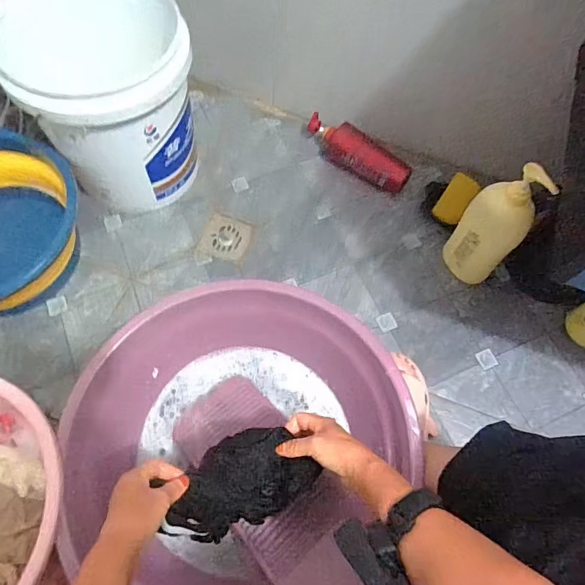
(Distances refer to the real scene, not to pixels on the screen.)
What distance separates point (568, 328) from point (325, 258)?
0.504 meters

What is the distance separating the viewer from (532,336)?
858mm

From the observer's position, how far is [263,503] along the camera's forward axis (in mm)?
530

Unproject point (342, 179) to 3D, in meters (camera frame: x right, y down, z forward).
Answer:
(0.114, -0.261, 0.993)

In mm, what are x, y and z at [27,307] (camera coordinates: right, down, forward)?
(-503, 28, 819)

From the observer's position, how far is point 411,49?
3.042 ft

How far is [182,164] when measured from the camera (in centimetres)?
88.8

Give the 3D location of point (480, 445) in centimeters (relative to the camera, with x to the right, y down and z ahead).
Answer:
(22.2, 18.0, 50.8)

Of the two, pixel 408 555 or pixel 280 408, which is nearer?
pixel 408 555

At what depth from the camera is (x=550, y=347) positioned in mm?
851

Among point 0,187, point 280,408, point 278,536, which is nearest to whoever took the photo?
point 278,536

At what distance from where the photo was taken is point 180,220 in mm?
941

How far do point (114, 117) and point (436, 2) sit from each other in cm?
67.3

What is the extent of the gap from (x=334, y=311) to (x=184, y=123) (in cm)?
46.9

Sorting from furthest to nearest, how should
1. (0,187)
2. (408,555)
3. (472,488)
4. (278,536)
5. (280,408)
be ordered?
1. (0,187)
2. (280,408)
3. (278,536)
4. (472,488)
5. (408,555)

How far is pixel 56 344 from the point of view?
0.798 metres

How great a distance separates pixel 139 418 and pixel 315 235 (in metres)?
0.495

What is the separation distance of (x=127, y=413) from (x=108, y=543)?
1.024ft

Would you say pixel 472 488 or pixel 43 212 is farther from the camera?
pixel 43 212

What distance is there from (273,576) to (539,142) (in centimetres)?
89.1

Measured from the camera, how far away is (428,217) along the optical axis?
97.5 centimetres

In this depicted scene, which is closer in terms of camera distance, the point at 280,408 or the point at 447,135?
the point at 280,408

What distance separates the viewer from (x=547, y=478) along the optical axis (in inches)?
15.40
